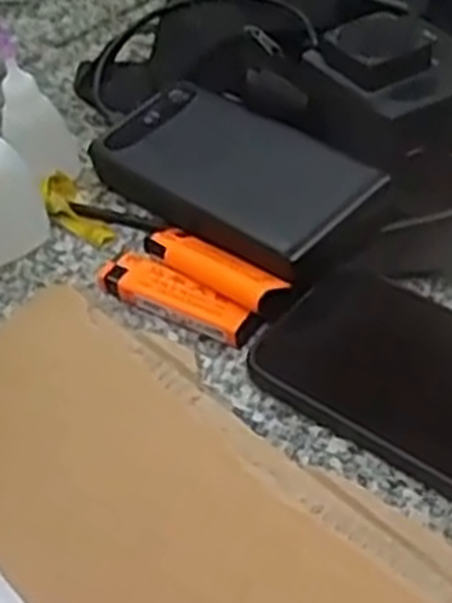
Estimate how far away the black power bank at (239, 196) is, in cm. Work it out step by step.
Edges: (120, 123), (360, 237)
Physical span ~ 13.1 cm
Span in pixels = sqrt((360 - 120)**2 + (237 - 123)**2) = 266 px
Focal length ~ 980 px
Distance = focal length * physical span / span in pixels = 980 * 13.1 / 266 = 48.3 cm
